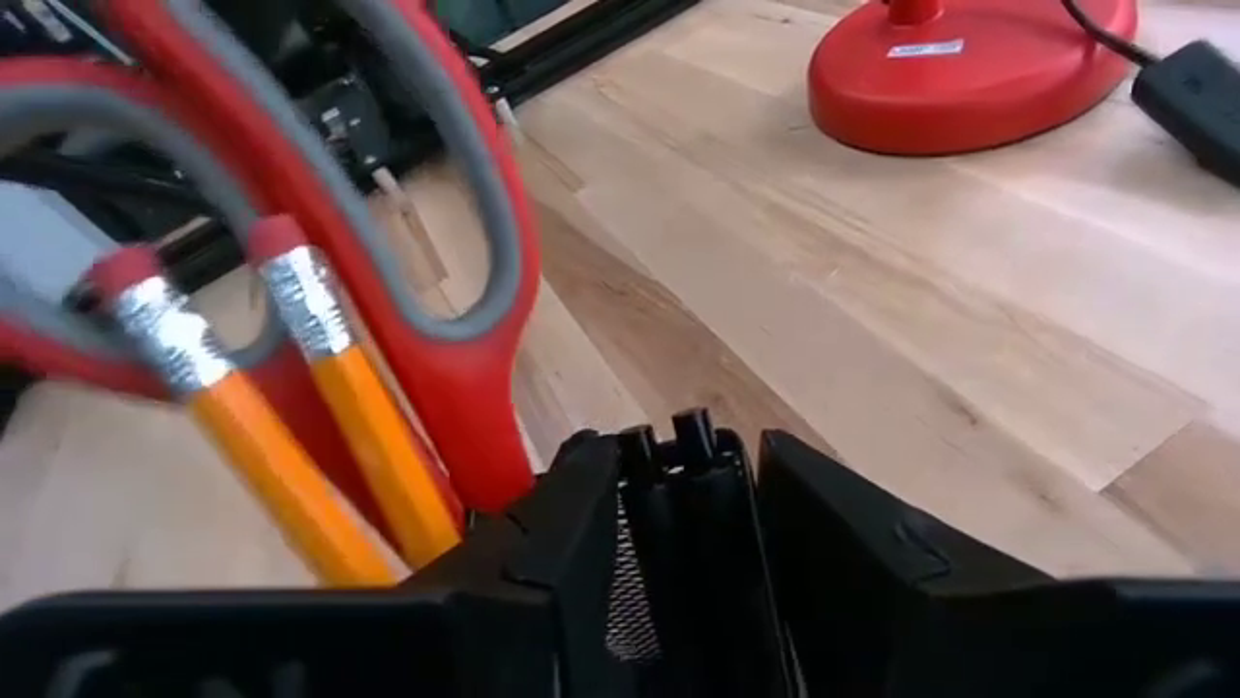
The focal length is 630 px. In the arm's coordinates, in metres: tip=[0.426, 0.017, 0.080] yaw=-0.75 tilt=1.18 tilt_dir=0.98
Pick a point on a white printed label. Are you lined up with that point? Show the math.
White printed label: pixel (950, 47)
Where the gripper would land if lowered vertically: (693, 457)
Offset right in the image ≈ 0.128 m
Offset up in the image ≈ 0.257 m
Image right, in the arm's axes = (cos(yaw), sin(yaw)) = (cos(-0.75), sin(-0.75)) = (0.732, -0.682)
Image up, in the arm's axes = (-sin(yaw), cos(yaw)) = (0.682, 0.732)
Move = offset right × image right + offset up × image up = 0.128 × (0.732, -0.682) + 0.257 × (0.682, 0.732) = (0.269, 0.101) m
New position = tip + move = (0.426, 0.017) + (0.269, 0.101) = (0.695, 0.118) m
Length of the move = √(0.269² + 0.101²) = 0.287 m
Lined up (within 0.02 m)? 0.287 ≥ 0.02, so no
